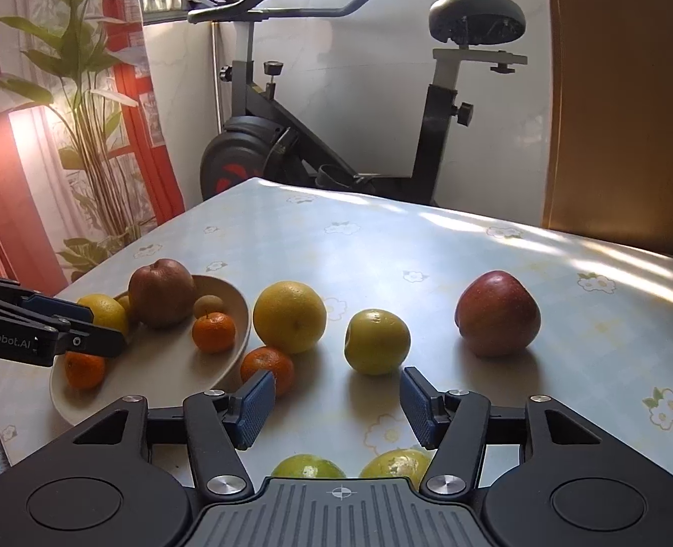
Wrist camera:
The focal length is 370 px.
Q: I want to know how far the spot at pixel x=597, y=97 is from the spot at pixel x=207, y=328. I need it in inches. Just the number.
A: 19.8
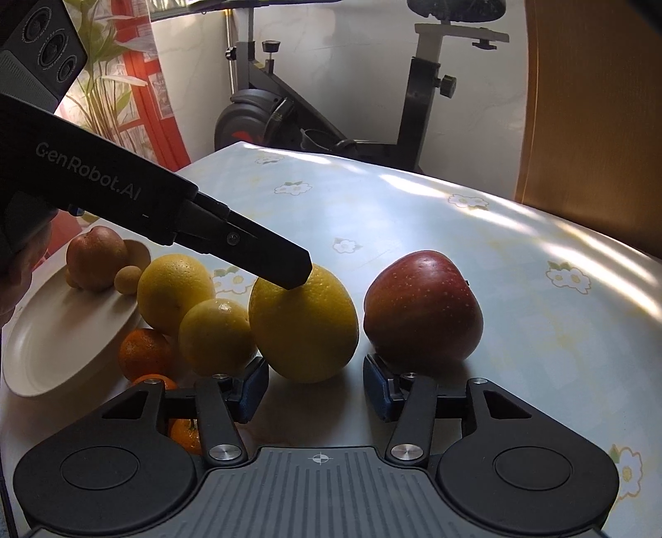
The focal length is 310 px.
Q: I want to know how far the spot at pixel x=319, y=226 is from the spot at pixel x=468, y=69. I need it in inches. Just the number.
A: 32.5
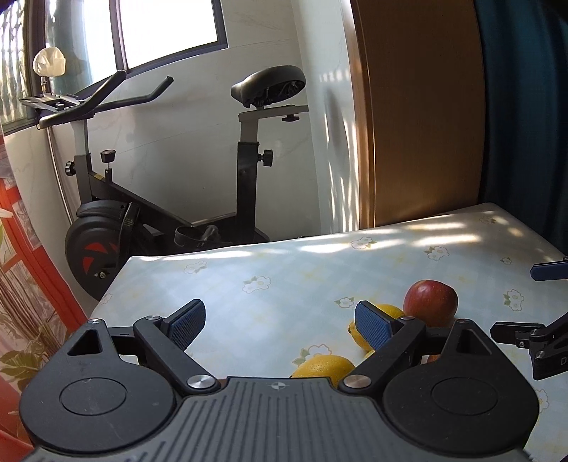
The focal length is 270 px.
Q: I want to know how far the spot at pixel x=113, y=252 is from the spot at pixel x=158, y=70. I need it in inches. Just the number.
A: 28.7
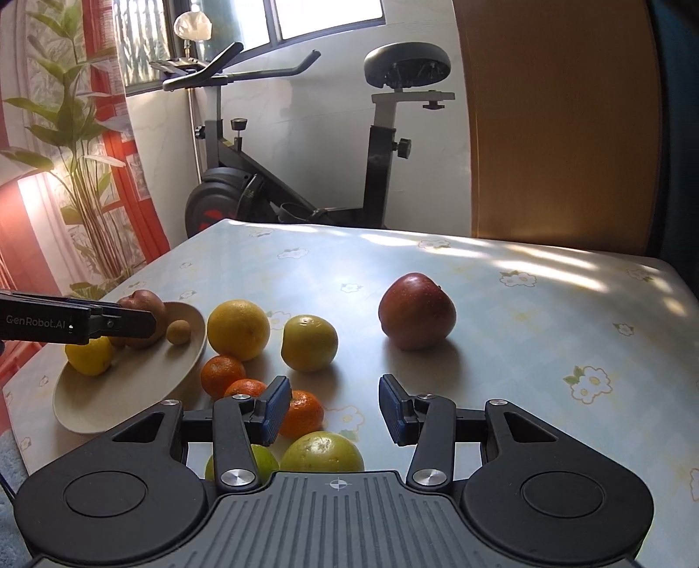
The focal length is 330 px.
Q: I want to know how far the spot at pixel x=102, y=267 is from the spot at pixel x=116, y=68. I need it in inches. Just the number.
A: 23.6
